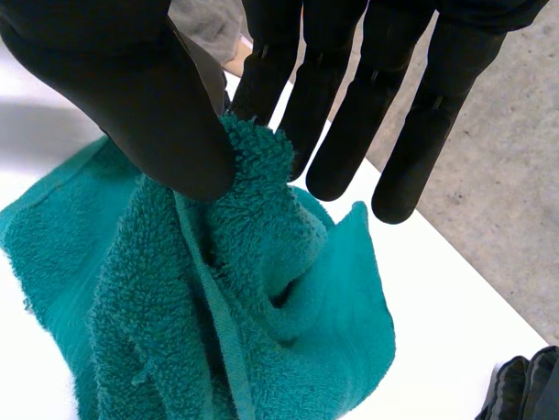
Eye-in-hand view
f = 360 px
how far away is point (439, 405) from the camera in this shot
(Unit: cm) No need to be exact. 36
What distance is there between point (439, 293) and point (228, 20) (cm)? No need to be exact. 63
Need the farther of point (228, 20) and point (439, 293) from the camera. point (228, 20)
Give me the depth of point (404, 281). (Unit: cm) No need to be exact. 49
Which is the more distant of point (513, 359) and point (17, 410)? point (513, 359)
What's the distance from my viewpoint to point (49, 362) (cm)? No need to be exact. 21
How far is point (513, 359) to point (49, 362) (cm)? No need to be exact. 48
